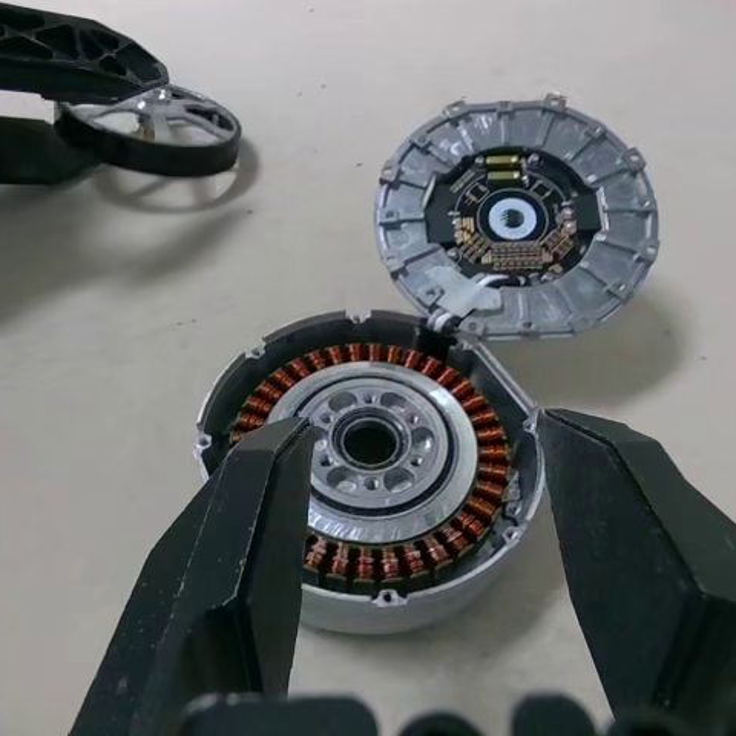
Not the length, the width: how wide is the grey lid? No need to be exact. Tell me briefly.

Maybe 92mm.

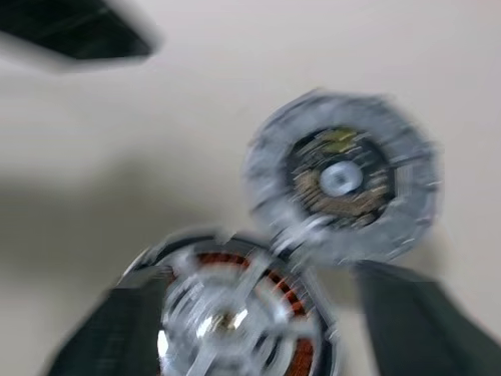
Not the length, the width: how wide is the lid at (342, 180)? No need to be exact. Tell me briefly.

Maybe 92mm.

